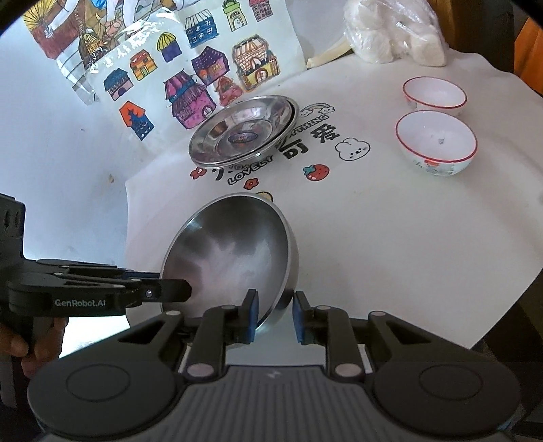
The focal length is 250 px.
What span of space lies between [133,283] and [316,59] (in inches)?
19.52

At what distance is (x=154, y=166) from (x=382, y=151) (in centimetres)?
38.9

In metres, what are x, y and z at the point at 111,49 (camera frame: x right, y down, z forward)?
(-0.268, -0.306, 0.260)

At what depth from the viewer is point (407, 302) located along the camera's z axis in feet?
0.555

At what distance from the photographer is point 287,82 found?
1.379ft

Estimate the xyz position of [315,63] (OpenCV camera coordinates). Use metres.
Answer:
(0.080, -0.342, 0.410)

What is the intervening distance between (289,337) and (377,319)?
12.1cm

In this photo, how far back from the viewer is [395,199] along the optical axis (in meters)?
0.219

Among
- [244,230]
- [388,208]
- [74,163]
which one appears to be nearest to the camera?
[244,230]

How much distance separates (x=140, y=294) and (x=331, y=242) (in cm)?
16.2

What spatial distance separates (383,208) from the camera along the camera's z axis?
219 mm

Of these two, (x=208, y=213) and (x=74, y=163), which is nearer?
(x=208, y=213)

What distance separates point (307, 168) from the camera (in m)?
0.281

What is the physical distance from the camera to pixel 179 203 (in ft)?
1.092

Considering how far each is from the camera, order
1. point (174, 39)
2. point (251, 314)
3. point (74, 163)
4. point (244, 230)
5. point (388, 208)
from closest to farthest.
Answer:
1. point (251, 314)
2. point (244, 230)
3. point (388, 208)
4. point (174, 39)
5. point (74, 163)

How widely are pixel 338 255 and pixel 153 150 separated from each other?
40.6cm

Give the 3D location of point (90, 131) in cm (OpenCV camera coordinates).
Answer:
(-33.5, -19.1, 33.9)

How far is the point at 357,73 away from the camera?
0.372 meters

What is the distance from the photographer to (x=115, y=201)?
460 millimetres

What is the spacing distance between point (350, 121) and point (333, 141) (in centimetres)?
4.8

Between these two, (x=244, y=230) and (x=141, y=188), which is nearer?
(x=244, y=230)

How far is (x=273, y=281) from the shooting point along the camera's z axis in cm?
16.6

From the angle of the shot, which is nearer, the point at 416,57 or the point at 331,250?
the point at 331,250
